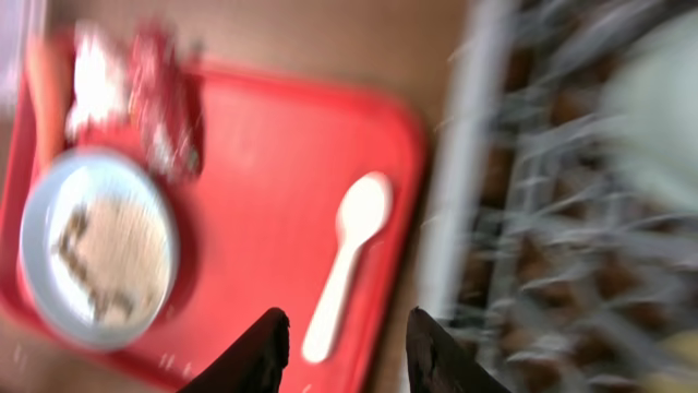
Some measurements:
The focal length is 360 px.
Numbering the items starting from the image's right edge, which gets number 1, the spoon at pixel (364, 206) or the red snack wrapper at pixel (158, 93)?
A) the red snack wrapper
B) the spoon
B)
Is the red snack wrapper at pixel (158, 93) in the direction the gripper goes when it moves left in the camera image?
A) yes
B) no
A)
